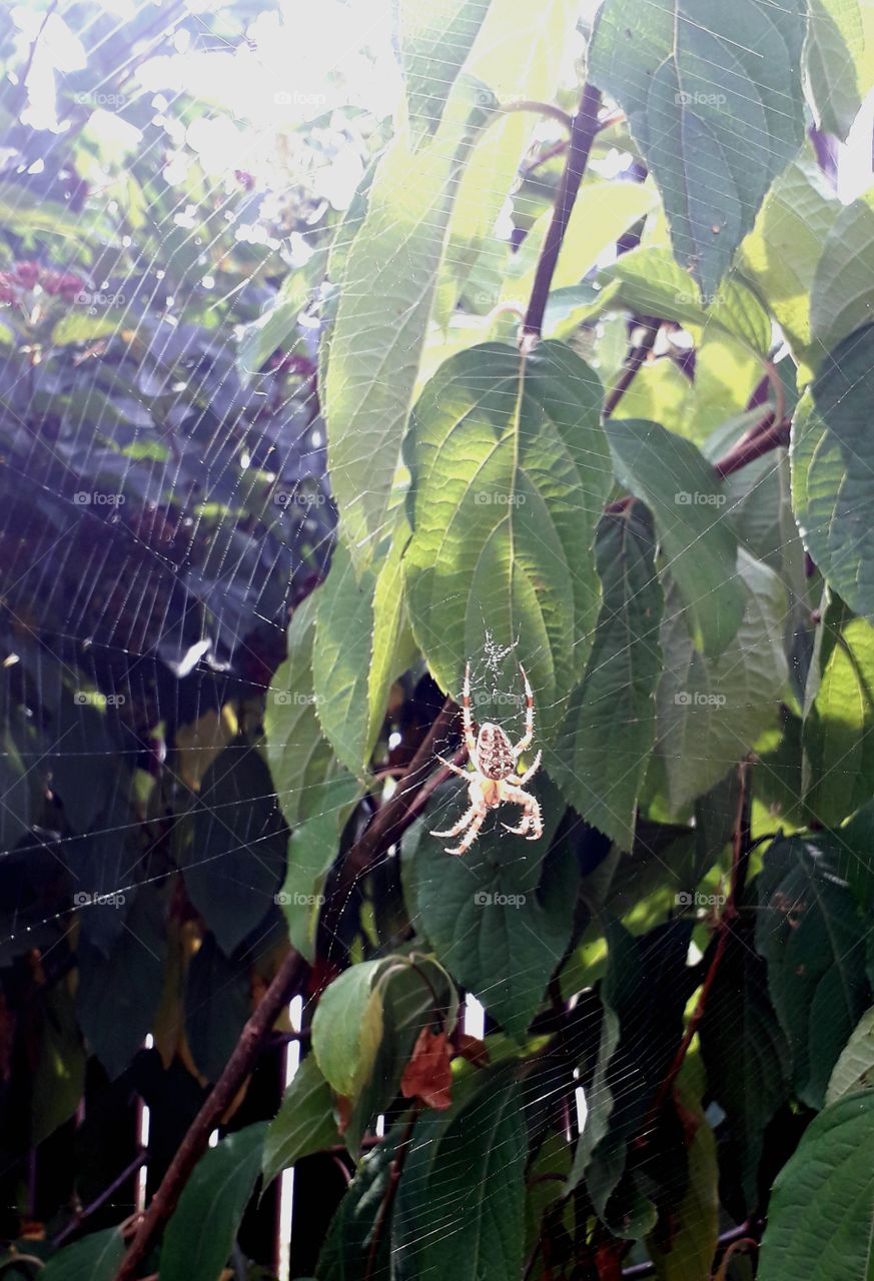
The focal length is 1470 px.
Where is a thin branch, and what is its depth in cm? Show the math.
Location: (563, 208)
Opposite edges: (527, 341), (594, 87)
Size in the image = √((594 - 527)² + (341 - 87)²) = 263 px
Actual size ≈ 6.5 cm
Distance from the camera = focal length × actual size / size in the image = 1470 × 6.5 / 263 = 36.3 cm
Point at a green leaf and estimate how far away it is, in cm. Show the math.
Location: (385, 320)
Opposite edges: (359, 566), (471, 90)
Size in the image = √((471 - 359)² + (566 - 90)²) = 489 px
Actual size ≈ 11.9 cm
Distance from the camera = focal length × actual size / size in the image = 1470 × 11.9 / 489 = 35.8 cm
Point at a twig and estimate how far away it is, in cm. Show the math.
Location: (721, 950)
Opposite edges: (644, 1145), (747, 761)
Size in the image = √((747 - 644)² + (1145 - 761)²) = 398 px
Actual size ≈ 11.1 cm
Distance from the camera = focal length × actual size / size in the image = 1470 × 11.1 / 398 = 41.0 cm
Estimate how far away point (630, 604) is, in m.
0.38
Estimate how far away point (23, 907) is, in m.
0.51
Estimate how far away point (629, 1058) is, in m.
0.40
